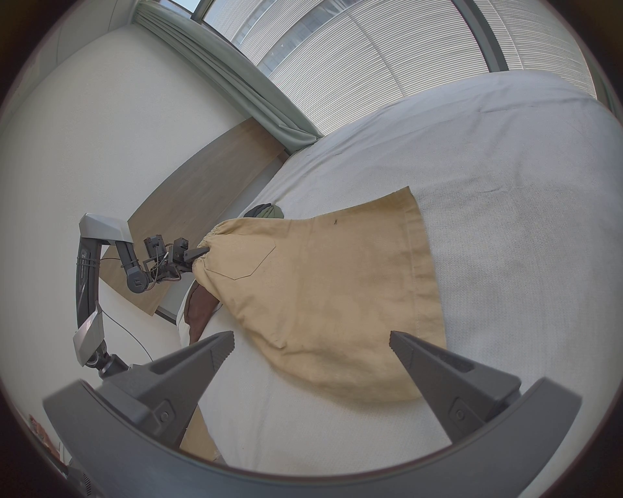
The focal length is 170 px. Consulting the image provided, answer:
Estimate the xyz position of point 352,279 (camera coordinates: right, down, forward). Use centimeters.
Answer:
(5.2, 3.6, 20.3)

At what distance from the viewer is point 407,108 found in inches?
19.60

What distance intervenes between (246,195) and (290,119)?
25.74 inches

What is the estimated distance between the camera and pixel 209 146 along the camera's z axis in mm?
893

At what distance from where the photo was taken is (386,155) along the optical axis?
1.125 ft

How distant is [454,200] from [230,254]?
0.368 meters

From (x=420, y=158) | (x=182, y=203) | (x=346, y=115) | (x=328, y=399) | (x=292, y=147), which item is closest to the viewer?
(x=328, y=399)

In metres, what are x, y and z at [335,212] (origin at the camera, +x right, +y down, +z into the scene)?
(0.044, -0.065, 0.290)

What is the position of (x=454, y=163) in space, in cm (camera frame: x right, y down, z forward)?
(22.9, -13.8, 19.7)

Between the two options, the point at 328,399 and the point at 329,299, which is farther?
the point at 329,299

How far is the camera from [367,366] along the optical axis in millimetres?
121

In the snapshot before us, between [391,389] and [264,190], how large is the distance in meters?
1.040

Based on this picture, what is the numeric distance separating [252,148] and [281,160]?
10.19 inches

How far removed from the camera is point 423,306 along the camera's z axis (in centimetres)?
13.0

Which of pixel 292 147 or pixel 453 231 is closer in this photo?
pixel 453 231

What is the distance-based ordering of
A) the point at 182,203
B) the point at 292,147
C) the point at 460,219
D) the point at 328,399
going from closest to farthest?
the point at 328,399, the point at 460,219, the point at 182,203, the point at 292,147

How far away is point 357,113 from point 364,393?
137.2 centimetres

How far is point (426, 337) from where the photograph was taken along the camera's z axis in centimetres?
11.4

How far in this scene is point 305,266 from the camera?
26.9 centimetres

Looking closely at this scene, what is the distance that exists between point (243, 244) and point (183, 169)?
2.957 ft

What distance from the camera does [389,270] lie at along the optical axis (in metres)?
0.178

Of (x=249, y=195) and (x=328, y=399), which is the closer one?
(x=328, y=399)

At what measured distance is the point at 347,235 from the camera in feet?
0.831
